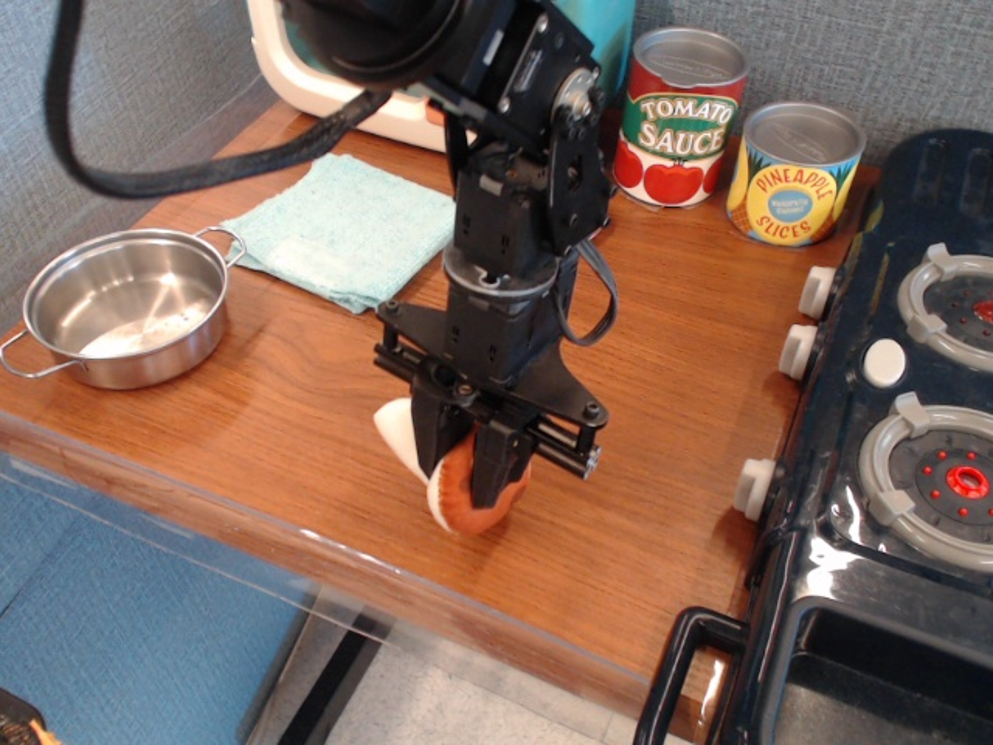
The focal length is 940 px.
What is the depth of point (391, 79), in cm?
21.0
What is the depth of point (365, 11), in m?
0.190
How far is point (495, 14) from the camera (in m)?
0.235
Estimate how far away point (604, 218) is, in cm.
32.6
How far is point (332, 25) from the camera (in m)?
0.209
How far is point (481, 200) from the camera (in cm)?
30.2
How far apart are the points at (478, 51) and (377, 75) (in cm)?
3.6
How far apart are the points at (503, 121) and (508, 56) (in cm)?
1.7
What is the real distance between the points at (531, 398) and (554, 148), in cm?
9.8
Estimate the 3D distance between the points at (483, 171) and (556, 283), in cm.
5.8
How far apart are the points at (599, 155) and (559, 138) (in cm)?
3.1
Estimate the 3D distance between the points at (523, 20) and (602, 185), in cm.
7.9
